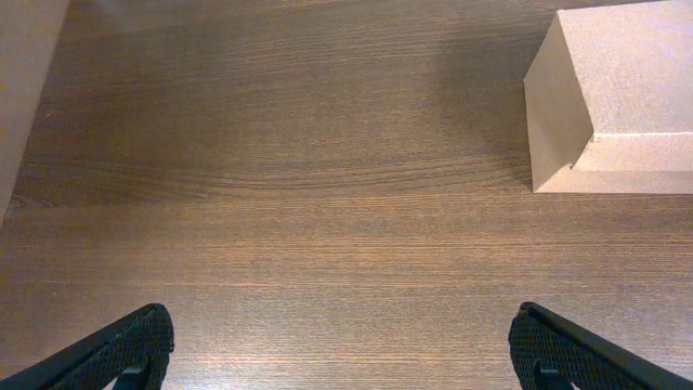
Judging by eye, the spot at 261,333 is 0.37 metres from the camera.
Judging by eye, the spot at 392,169 is 0.39 metres from the camera.
Judging by eye, the container located at 619,95 is 0.24 metres from the camera.
Judging by eye, the spot at 293,245 is 0.39 metres from the camera.
Judging by eye, the spot at 310,288 is 0.37 metres from the camera.
Judging by eye, the spot at 631,319 is 0.31 metres from the camera.
The distance from the camera to the spot at 397,333 is 0.34 metres.
The spot at 610,155 lies at roughly 0.25 metres from the camera.
